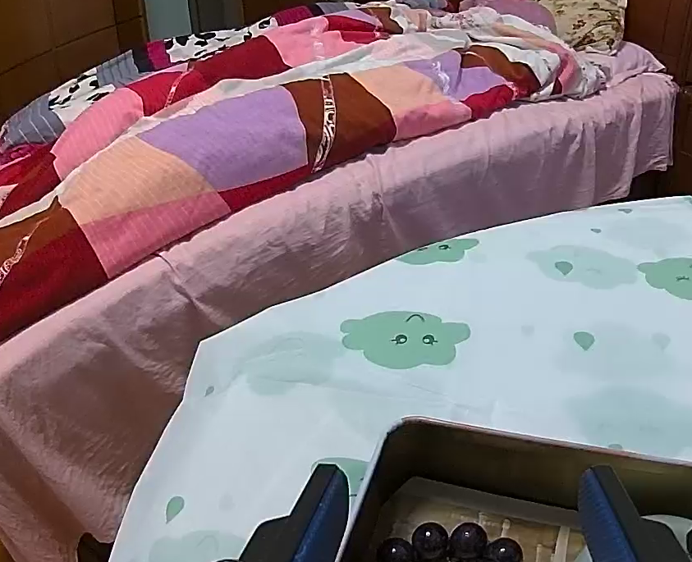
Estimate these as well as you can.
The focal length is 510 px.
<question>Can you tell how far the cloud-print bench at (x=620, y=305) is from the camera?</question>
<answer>~10.2 inches</answer>
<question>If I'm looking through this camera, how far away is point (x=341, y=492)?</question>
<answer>~4.4 inches</answer>
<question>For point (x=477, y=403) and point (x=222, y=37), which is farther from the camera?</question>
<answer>Point (x=222, y=37)</answer>
